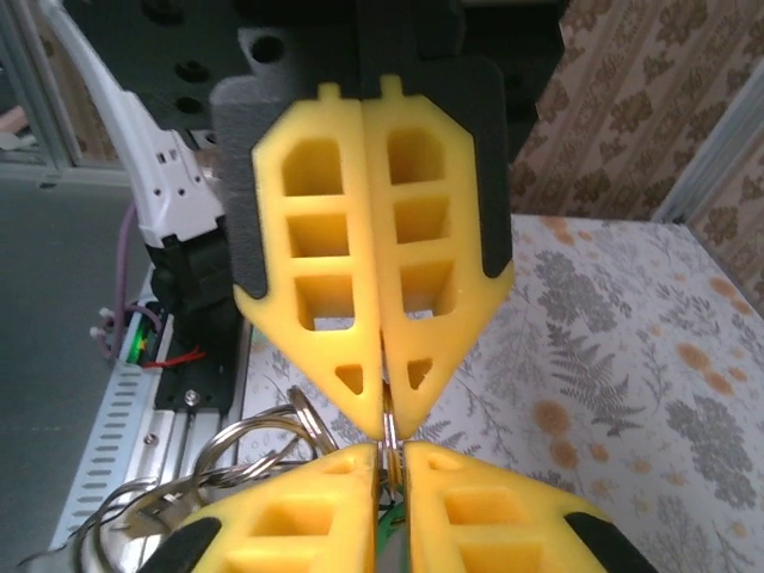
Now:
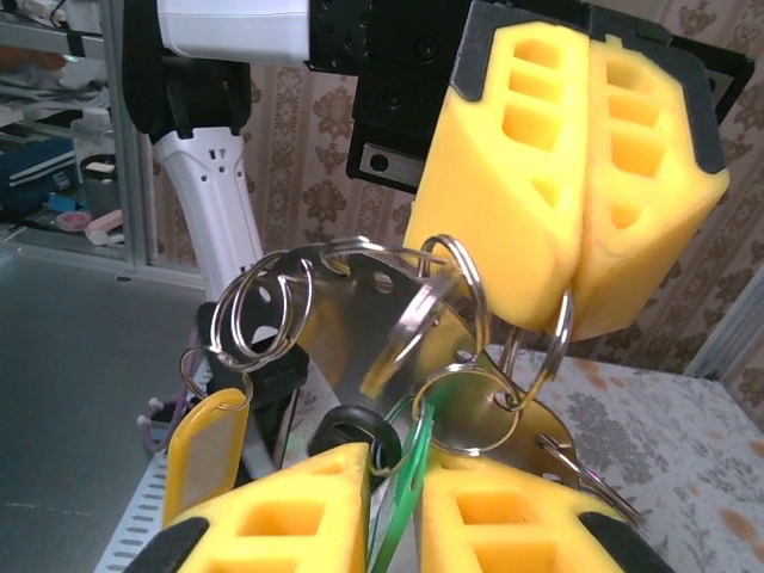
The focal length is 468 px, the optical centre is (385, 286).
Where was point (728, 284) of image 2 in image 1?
[700, 121]
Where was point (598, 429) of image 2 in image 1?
[565, 284]
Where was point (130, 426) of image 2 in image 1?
[83, 339]
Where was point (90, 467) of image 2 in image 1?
[49, 384]
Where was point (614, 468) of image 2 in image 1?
[580, 320]
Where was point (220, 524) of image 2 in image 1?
on the gripper
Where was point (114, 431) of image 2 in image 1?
[68, 346]
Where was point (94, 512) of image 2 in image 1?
[63, 426]
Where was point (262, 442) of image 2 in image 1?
[222, 338]
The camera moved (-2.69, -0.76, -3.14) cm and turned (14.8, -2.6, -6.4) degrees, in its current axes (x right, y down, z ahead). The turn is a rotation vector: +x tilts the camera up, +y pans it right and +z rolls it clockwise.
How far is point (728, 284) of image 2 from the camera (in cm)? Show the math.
Match in image 1: (700, 121)
Lens distortion: small
Corrected for the turn = (700, 121) rotated by (-14.8, 2.6, 6.4) degrees = (726, 281)
Shift in y = 281 - 284 = -3 px, too small to triangulate
Estimated depth ~ 78.7 cm
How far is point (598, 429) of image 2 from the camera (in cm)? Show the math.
Match in image 1: (565, 284)
Lens distortion: small
Corrected for the turn = (565, 284) rotated by (-14.8, 2.6, 6.4) degrees = (590, 431)
Shift in x = 590 - 598 = -8 px, too small to triangulate
Estimated depth ~ 64.7 cm
